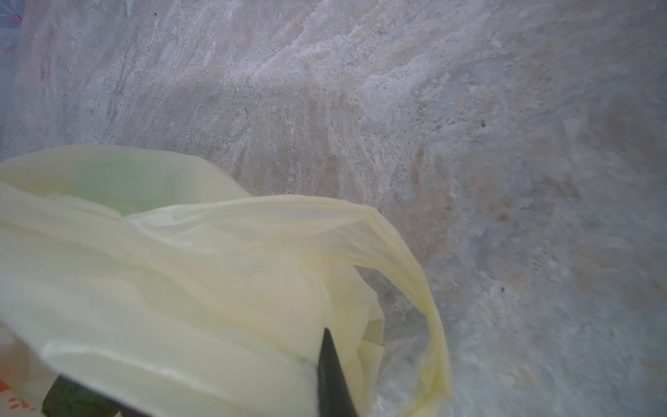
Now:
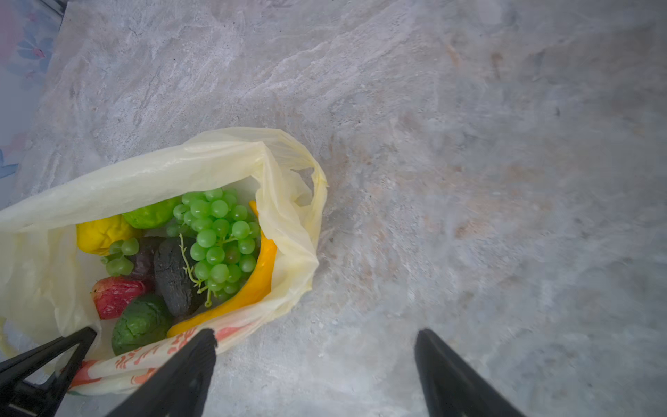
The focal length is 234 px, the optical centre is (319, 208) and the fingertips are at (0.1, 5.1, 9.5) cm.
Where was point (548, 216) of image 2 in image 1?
out of view
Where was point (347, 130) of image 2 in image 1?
[455, 141]
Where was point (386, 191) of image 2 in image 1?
[544, 286]
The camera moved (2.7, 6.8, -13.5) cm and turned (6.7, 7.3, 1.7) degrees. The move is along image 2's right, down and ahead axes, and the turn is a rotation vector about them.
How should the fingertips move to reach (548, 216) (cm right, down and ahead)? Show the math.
In image 1: out of view, so can't triangulate
Depth by eye ≈ 22.8 cm
Right of the camera ≈ 22.5 cm
Down from the camera ≈ 0.7 cm
From the fingertips = (right, down, depth) - fingertips = (22.5, 0.7, 22.8) - (0.1, 5.1, 9.5) = (22.4, -4.4, 13.3) cm
Would closing now pinch that exact spot? no
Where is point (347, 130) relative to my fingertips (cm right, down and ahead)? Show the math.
In image 1: (455, 141)
Lens distortion: small
With the camera's turn undone = (455, 141) rotated by (-6.7, -7.3, -1.7) degrees = (413, 170)
Parallax in x = 413 - 347 = 66 px
Pixels from centre = 413 - 319 = 94 px
Depth = (focal length × move right - pixels from centre × move ahead) / parallax = (234 × 2.7 - 94 × (-13.5)) / 66 = (631.8 - (-1269)) / 66 = 1900.8 / 66 = 28.8 cm
Right of the camera ≈ 3.6 cm
Down from the camera ≈ -9.1 cm
From the fingertips = (right, down, depth) - fingertips = (3.6, -9.1, 28.8) - (0.1, 5.1, 9.5) = (3.5, -14.2, 19.3) cm
Would closing now pinch that exact spot? no
